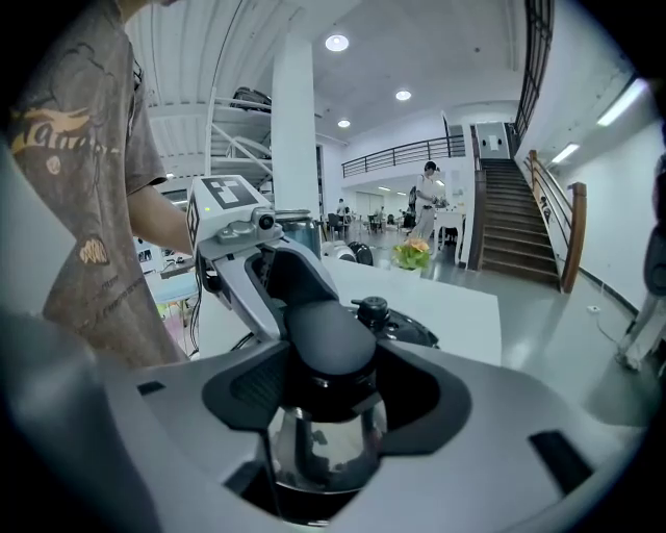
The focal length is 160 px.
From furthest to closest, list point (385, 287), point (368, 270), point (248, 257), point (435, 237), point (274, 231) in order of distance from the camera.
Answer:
point (435, 237) → point (368, 270) → point (385, 287) → point (274, 231) → point (248, 257)

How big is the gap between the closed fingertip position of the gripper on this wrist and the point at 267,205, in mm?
157

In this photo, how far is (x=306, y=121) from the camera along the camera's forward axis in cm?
88.2

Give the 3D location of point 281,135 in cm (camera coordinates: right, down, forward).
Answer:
(-33.7, -83.3, 84.6)

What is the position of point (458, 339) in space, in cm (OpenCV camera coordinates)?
(23.1, 14.4, 22.5)

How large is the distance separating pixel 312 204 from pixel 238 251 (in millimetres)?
1001

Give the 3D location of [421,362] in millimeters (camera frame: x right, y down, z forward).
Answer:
(38, 43, 55)

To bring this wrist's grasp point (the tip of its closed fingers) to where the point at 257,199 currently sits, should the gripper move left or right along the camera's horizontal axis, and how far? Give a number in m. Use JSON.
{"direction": "left", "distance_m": 0.083}

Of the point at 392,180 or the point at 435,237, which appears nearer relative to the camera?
the point at 435,237

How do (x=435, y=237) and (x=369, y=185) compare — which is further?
(x=369, y=185)

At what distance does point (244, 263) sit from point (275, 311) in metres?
0.058

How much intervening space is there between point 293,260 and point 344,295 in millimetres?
281

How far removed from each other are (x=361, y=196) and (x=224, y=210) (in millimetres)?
7514

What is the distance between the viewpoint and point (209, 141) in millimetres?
703

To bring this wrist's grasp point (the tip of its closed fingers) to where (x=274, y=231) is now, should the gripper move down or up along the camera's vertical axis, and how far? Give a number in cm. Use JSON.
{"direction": "up", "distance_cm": 8.9}

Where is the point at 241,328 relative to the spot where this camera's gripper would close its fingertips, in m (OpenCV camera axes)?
(-0.192, 0.094, 0.196)

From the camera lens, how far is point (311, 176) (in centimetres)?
101.0

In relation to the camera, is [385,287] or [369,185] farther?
[369,185]

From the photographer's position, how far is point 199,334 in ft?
0.902

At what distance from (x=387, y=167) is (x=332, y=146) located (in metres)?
2.789

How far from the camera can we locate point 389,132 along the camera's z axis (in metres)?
5.266

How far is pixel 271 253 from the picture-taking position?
17.5cm

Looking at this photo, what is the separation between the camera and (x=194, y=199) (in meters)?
0.124

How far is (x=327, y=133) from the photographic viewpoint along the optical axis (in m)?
5.970

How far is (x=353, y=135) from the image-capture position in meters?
6.323

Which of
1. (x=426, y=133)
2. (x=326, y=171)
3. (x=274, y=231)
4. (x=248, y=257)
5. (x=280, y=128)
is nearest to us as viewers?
(x=248, y=257)

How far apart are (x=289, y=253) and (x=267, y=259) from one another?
2.7 cm
